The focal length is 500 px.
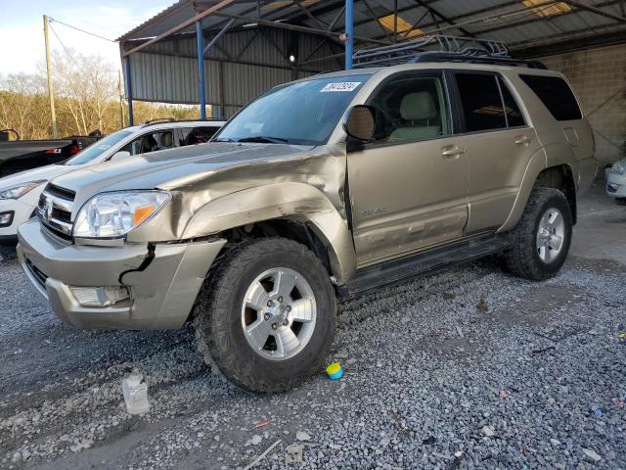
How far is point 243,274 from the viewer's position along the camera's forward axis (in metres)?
2.55

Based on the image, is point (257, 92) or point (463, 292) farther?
point (257, 92)

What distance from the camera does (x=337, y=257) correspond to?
294 cm

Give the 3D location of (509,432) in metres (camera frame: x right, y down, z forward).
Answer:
(0.92, 0.92, 2.32)

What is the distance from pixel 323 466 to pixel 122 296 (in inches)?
49.2

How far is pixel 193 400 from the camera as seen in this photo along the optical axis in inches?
106

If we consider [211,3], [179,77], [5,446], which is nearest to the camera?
[5,446]

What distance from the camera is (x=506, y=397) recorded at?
8.61 ft

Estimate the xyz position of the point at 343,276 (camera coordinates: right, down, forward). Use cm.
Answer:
(19, 25, 301)

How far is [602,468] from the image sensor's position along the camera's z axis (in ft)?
6.80

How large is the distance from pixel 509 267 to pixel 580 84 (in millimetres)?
12313

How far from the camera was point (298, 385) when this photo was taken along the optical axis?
278cm

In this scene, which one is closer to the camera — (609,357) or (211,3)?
(609,357)

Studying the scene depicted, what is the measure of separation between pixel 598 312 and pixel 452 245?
122 cm

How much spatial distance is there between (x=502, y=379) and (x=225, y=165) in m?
1.94

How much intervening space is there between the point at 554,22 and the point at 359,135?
501 inches

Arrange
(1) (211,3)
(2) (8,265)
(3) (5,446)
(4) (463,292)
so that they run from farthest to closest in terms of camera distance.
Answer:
(1) (211,3) → (2) (8,265) → (4) (463,292) → (3) (5,446)

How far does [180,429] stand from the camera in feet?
7.99

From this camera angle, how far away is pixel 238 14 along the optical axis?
44.8 feet

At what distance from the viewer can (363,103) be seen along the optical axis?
324 cm

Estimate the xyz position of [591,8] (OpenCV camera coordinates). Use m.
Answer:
(5.48, -4.46, 9.77)

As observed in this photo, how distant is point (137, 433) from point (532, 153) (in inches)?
147

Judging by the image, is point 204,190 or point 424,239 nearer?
point 204,190
